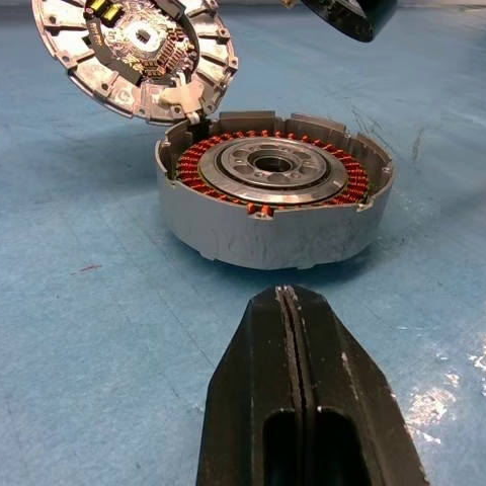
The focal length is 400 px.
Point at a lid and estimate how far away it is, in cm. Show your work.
Pixel: (157, 60)
Edges: (61, 62), (237, 62)
Apparent span = 237 − 61 = 176 px
Physical span ≈ 7.8 cm
Distance = focal length × physical span ÷ apparent span = 400 × 7.8 ÷ 176 = 17.7 cm
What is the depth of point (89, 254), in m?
0.156
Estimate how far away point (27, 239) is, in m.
0.159
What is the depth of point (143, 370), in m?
0.122
